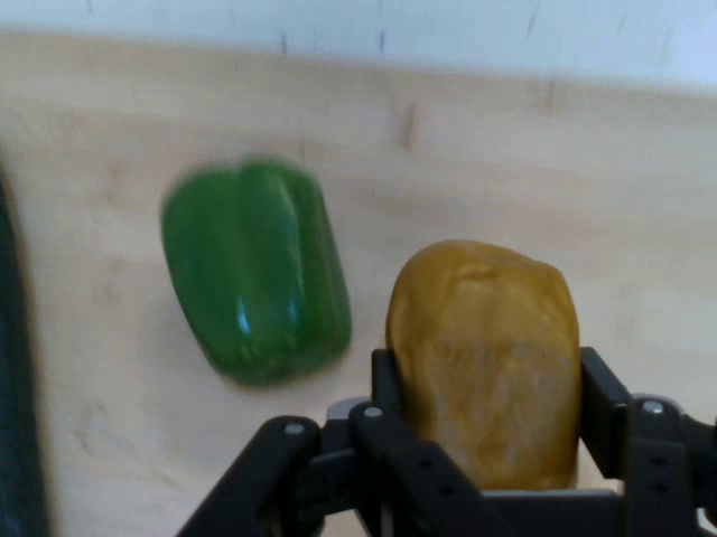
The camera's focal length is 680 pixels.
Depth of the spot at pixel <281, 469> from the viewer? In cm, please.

12.0 centimeters

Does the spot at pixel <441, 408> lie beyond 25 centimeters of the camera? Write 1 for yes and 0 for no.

0

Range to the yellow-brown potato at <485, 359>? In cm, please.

15.6 centimeters

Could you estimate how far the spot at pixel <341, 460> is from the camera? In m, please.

0.131 meters

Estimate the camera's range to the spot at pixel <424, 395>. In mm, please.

156 millimeters

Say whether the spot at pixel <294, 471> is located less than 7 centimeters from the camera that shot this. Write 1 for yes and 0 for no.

0

